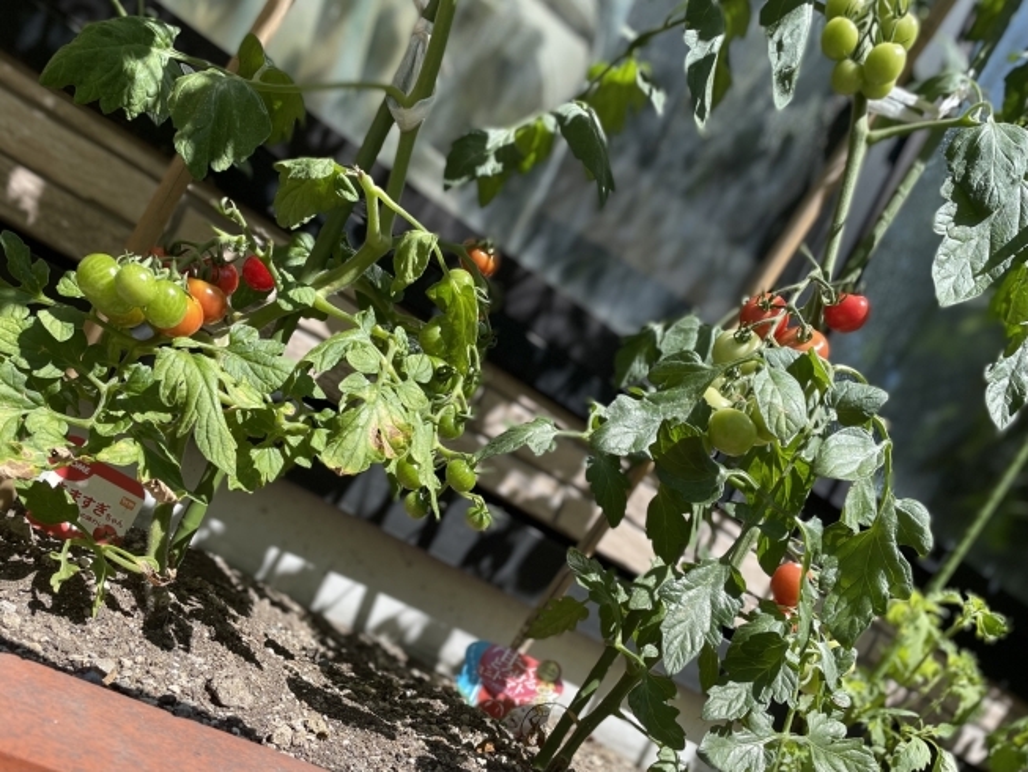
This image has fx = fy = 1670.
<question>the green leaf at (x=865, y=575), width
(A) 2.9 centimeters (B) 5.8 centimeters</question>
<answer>B</answer>
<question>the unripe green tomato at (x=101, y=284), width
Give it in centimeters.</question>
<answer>2.3 centimeters.</answer>
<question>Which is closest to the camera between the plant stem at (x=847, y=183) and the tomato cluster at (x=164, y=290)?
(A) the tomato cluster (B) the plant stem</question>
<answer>A</answer>
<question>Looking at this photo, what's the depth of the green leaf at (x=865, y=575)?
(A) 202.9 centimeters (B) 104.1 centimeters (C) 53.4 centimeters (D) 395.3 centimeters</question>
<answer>B</answer>
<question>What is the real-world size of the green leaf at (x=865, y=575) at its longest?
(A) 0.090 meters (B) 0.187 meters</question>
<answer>A</answer>
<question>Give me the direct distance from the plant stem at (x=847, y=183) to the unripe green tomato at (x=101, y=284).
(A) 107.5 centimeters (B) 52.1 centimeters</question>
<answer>B</answer>
